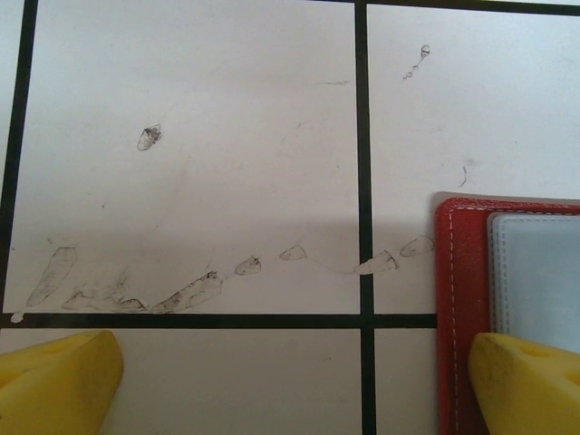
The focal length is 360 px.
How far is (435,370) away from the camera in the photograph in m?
0.099

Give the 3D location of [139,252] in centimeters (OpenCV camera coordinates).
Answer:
(-4.1, 0.9, 9.8)

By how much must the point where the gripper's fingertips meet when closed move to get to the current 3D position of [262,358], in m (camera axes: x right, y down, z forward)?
(-0.008, 0.003, 0.003)

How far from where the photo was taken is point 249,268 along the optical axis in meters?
0.100

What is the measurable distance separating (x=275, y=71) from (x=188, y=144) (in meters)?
0.034

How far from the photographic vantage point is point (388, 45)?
11.2 cm

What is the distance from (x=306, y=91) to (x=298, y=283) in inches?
2.23

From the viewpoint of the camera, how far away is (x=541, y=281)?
0.313 feet

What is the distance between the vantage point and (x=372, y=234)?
4.06 inches

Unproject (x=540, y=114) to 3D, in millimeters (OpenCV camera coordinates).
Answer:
(80, -33, 112)

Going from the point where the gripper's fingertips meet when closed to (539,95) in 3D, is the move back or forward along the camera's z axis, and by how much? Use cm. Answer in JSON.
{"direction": "forward", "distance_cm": 1.9}

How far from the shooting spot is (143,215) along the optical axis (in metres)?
0.100

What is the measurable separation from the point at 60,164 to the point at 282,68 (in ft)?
0.229

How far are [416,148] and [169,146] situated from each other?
0.073m

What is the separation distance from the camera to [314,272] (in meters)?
0.101

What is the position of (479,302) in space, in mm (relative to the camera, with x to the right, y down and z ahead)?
(52, 22, 96)

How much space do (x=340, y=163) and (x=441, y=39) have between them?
0.054 m

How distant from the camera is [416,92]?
110 millimetres

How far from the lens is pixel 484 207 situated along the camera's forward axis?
0.101m

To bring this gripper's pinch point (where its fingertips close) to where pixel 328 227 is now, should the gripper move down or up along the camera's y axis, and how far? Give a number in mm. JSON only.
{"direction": "up", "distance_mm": 32}

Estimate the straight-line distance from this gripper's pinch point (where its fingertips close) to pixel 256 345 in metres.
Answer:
0.011

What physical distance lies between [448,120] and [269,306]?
0.254ft
